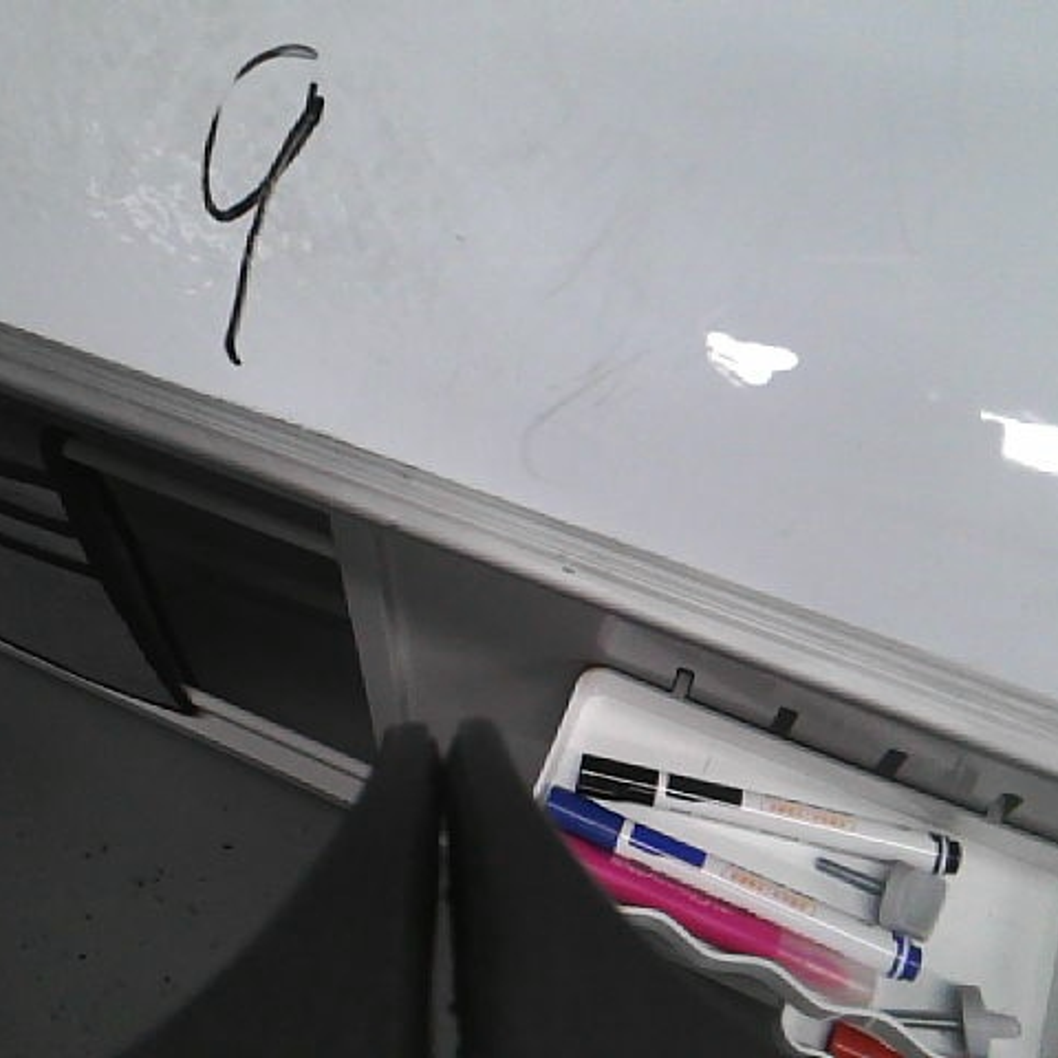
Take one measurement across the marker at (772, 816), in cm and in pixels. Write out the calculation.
Physical size ≈ 14.2 cm
Edge pixels: (581, 773), (959, 858)
Size in the image = √((959 - 581)² + (858 - 773)²) = 387 px
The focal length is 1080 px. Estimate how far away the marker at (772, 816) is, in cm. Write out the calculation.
Distance = focal length × physical size / size in the image = 1080 × 14.2 / 387 = 39.6 cm
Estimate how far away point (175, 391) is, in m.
0.350
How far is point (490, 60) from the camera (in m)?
0.294
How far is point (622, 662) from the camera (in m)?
0.437
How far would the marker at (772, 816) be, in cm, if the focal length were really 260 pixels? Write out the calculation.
Distance = focal length × physical size / size in the image = 260 × 14.2 / 387 = 9.5 cm
